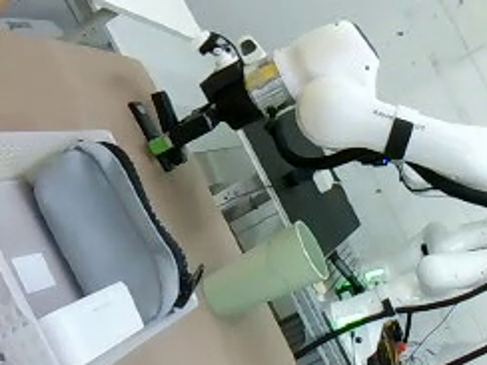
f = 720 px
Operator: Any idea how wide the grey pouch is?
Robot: Close to 3.9 in.
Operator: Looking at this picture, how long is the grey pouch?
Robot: Somewhere around 7.3 in.
